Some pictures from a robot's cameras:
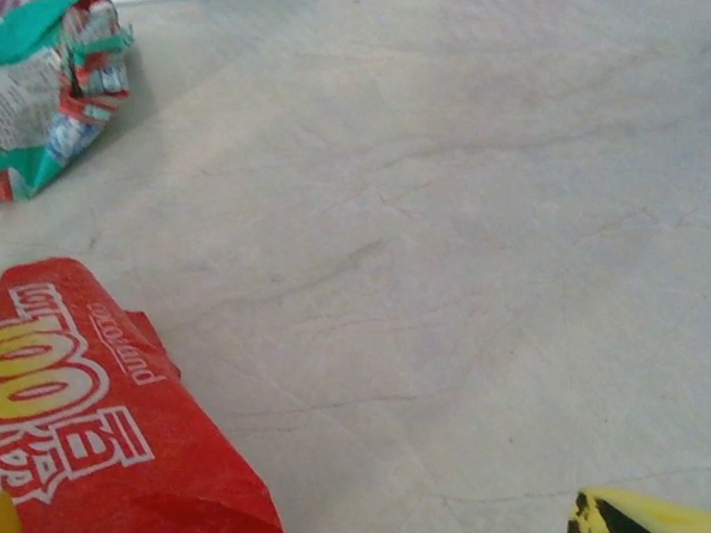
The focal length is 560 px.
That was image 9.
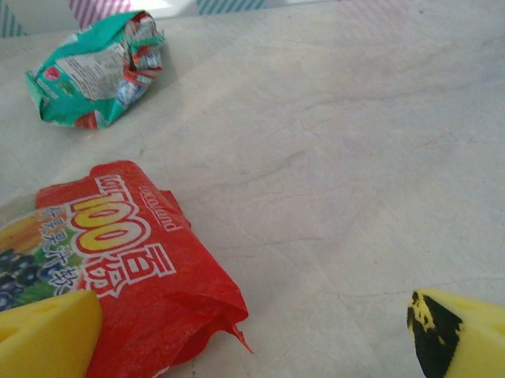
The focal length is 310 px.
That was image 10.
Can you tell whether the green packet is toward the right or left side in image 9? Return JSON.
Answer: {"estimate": "left"}
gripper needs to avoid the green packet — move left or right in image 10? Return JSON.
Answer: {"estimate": "right"}
